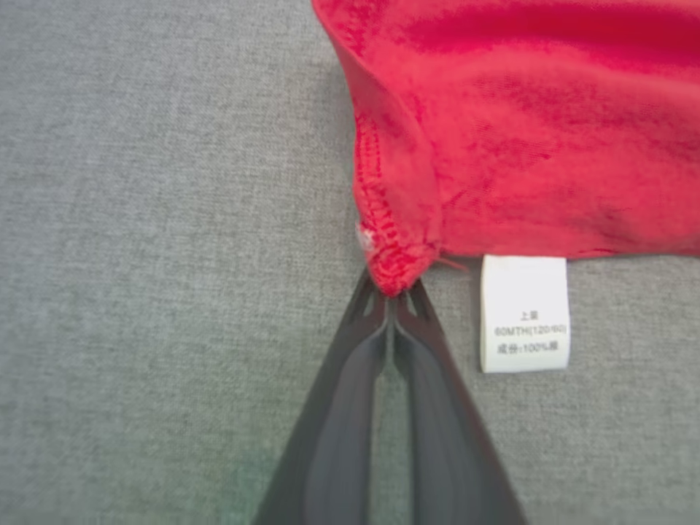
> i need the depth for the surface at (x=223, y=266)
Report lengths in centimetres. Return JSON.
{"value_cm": 10.3}
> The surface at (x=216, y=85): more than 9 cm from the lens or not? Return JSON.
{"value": true}
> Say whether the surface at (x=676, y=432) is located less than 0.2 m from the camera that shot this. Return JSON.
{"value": true}
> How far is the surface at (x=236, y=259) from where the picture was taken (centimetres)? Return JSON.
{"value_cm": 10.4}
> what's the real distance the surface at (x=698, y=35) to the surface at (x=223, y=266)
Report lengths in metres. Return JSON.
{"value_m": 0.174}
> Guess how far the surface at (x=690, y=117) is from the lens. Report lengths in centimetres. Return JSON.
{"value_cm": 8.8}
